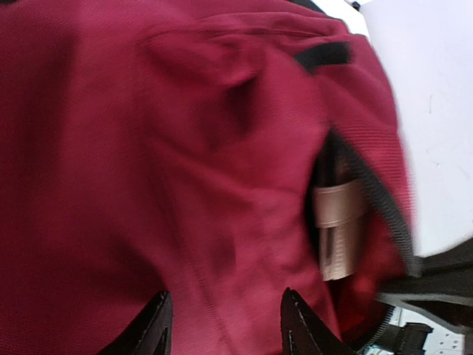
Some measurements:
how far away is the tan wallet @ (341, 229) from the camera in this shot
Give it in mm. Format: JSON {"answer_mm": 113}
Need depth of pixel (138, 281) from the camera. Give it in mm. Format: JSON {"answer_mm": 90}
For this image, determine the depth of pixel (109, 194). Give it in mm. Format: JSON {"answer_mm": 85}
is the camera less than 68 millimetres away from pixel (391, 298)
Format: JSON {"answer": false}
Is pixel (211, 346) more in the foreground than pixel (40, 192)? Format: JSON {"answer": false}
